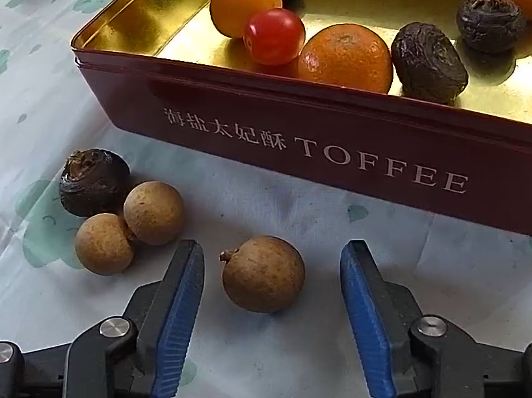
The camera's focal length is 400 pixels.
If a line-scan sensor read this frame column by column starting from the right edge, which would it capture first, the round brown fruit @ column 264, row 274 or the dark wrinkled fruit @ column 430, row 69? The dark wrinkled fruit
Sweeping sideways from the photo's centre, which direction gets you to the dark wrinkled fruit @ column 430, row 69 before you hit the edge, left or right? Right
If the pale brown fruit @ column 101, row 241 were pushed directly away from the centre of the photo, which way would it move in the image, right or left? Left
If someone said the pale brown fruit @ column 101, row 241 is to the right of the round brown fruit @ column 264, row 274 in this photo, would they be right? No
In a NumPy image array indexed as img[row, col] with row 0 at the top, is the row index of the round brown fruit @ column 264, row 274 larger than that of the dark wrinkled fruit @ column 430, row 69? Yes
